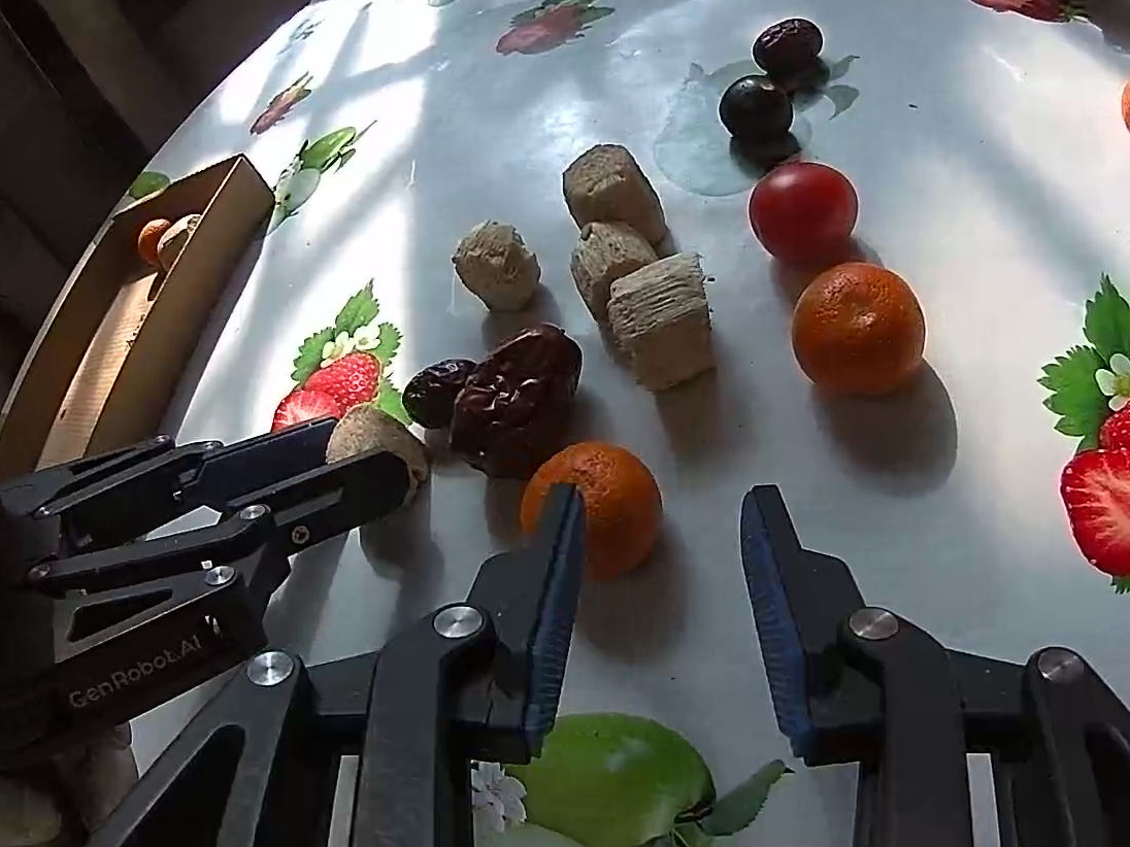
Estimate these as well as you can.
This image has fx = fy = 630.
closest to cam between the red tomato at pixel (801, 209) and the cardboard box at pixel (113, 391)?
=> the red tomato
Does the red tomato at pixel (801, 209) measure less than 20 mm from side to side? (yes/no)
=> no
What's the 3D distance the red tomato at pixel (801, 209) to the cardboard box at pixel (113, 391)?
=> approximately 0.302 m
